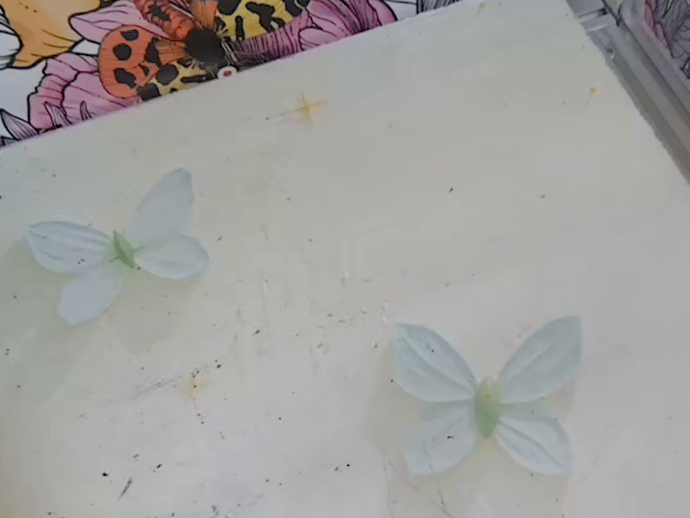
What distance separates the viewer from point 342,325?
36.8 centimetres

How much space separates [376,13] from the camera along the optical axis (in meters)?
0.52

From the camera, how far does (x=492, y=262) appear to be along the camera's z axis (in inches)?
14.66

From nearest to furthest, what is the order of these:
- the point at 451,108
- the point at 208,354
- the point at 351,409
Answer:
the point at 351,409 < the point at 208,354 < the point at 451,108

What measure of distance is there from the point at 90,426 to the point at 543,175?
0.29m

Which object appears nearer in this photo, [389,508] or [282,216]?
[389,508]

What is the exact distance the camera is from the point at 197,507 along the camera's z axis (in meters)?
0.33

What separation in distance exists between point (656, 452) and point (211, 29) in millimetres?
395

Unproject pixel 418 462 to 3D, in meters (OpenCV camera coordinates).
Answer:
(0.037, 0.096, 0.313)

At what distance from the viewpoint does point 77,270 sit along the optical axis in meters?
0.43

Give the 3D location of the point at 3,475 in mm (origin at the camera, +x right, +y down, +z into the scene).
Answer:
(-173, 107, 359)

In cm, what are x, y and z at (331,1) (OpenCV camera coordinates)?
(-0.3, -16.5, 50.5)

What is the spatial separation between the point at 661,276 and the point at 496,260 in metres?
0.09

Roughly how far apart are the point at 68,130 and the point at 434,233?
0.27 meters

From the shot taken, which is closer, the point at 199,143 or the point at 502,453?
the point at 502,453

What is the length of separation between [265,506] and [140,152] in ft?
0.82

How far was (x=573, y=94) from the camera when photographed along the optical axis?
16.94 inches

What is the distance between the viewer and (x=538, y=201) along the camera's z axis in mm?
389

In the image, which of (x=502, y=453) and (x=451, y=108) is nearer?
(x=502, y=453)

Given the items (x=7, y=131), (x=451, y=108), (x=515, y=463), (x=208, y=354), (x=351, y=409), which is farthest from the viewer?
(x=7, y=131)

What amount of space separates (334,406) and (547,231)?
15.7 cm

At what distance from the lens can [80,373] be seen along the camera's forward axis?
386mm

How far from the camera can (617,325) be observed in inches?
13.07
